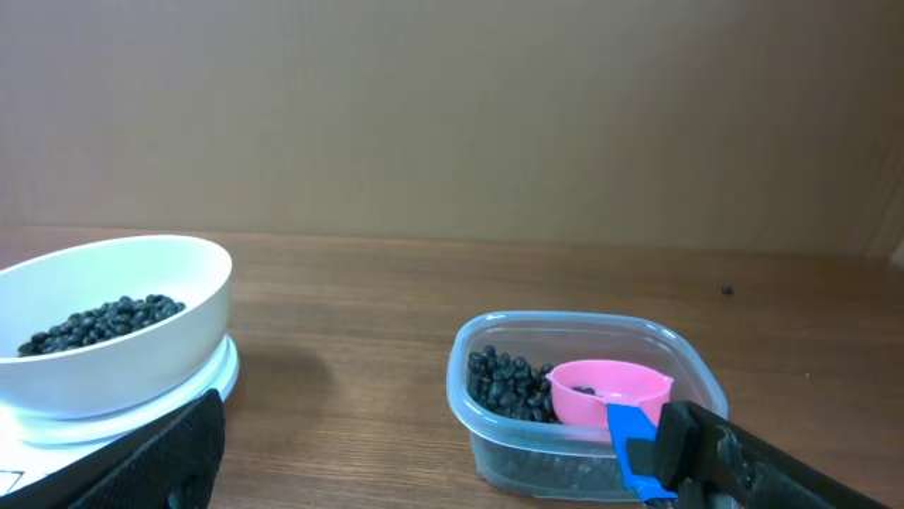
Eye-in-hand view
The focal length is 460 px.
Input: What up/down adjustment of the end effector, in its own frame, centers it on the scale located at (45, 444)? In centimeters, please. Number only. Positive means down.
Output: 15.3
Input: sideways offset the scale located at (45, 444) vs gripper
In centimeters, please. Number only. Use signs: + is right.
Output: -24.9
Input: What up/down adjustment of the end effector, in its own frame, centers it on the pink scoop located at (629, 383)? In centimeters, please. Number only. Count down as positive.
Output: 14.1
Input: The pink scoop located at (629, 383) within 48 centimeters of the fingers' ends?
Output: yes
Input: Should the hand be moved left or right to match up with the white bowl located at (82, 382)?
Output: left
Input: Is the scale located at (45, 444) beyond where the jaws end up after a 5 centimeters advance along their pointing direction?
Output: yes
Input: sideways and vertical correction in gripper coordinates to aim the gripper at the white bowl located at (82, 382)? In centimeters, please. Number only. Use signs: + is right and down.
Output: [-20.7, 10.2]
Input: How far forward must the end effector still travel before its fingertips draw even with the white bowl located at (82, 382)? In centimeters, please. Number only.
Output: 13.0
